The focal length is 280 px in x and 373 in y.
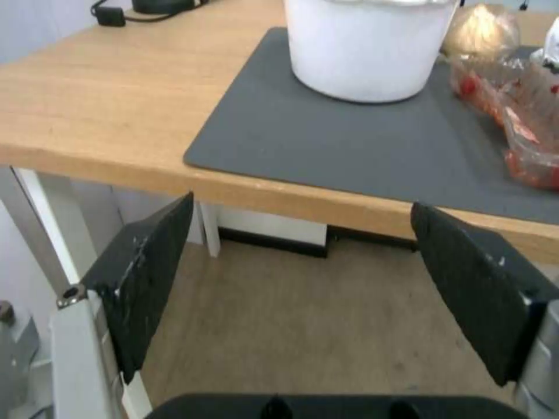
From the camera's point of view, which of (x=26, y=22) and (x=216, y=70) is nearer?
(x=216, y=70)

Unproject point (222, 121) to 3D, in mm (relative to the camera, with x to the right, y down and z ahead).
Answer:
(-65, -76, 318)

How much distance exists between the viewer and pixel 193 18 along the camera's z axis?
60.4 centimetres

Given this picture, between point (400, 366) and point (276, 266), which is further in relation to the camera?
point (276, 266)

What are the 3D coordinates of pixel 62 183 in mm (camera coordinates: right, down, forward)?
(-273, -26, 348)

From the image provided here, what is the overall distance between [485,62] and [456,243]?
360 mm

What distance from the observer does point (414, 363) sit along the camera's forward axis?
952 millimetres

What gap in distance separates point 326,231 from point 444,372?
552 mm

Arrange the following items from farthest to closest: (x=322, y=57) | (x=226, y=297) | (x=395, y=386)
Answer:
(x=226, y=297), (x=395, y=386), (x=322, y=57)

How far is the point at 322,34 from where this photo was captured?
311 millimetres

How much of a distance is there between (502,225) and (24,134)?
1.535 ft

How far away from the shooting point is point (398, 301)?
3.610 feet

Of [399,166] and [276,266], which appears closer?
[399,166]

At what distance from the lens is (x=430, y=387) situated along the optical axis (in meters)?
0.91

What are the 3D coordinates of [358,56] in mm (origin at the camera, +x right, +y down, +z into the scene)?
(85, -127, 308)

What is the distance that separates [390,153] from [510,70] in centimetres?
21.4

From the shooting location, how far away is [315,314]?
106.6 cm

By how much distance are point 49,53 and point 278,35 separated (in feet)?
1.26

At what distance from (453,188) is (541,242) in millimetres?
67

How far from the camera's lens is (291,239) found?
1.24 meters

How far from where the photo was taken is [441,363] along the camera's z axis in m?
0.95

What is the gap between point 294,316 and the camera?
41.92 inches

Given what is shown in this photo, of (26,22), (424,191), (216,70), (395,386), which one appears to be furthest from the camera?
(395,386)
